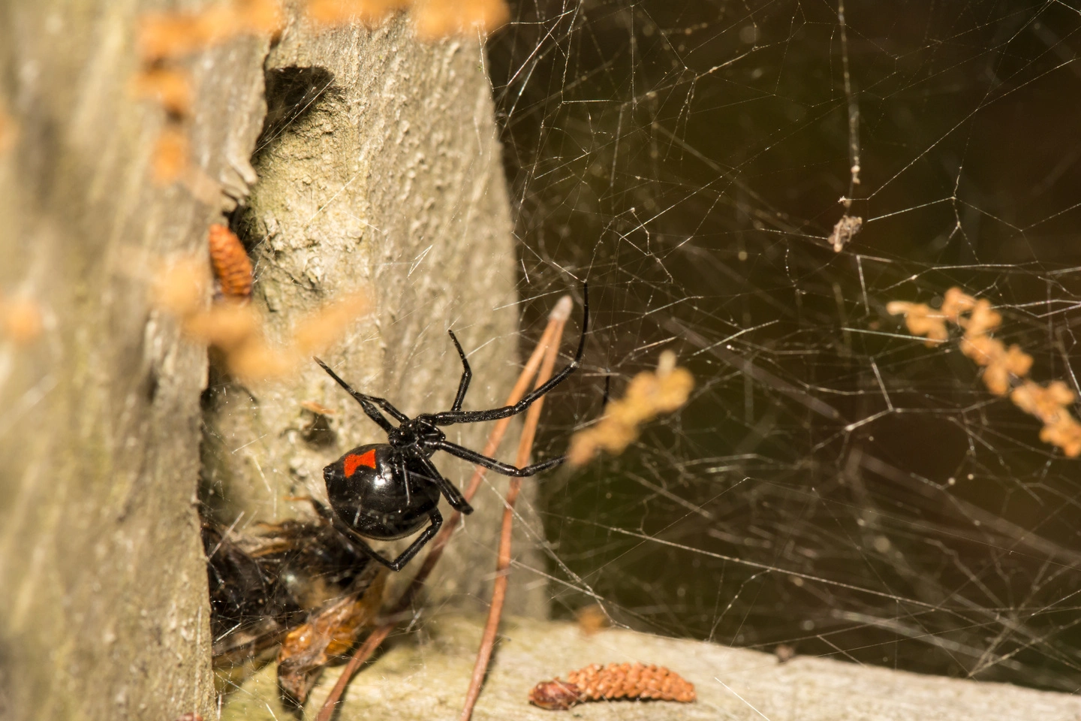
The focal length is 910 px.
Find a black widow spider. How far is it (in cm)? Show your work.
Location: (408, 465)
Edge pixels: (341, 521), (587, 324)
Size in pixels = √((587 - 341)² + (521 - 324)²) = 315 px
True size ≈ 2.8 cm
Depth = focal length · true size / size in pixels = 910 · 2.8 / 315 = 8.1 cm
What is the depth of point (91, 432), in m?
0.051
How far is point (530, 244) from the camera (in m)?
0.102
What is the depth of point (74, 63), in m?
0.047
